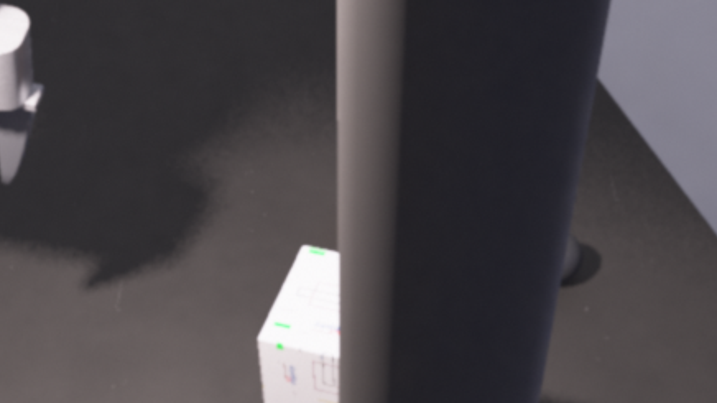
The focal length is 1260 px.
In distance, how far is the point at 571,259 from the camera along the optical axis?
897 mm

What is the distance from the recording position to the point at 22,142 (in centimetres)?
68.8

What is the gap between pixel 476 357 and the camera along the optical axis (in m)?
0.347

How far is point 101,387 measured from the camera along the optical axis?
2.799 feet

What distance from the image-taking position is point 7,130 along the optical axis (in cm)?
68.2

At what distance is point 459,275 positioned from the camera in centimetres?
32.3

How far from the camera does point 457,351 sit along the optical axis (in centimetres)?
34.4

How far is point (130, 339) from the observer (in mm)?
885

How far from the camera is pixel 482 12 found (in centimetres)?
26.7
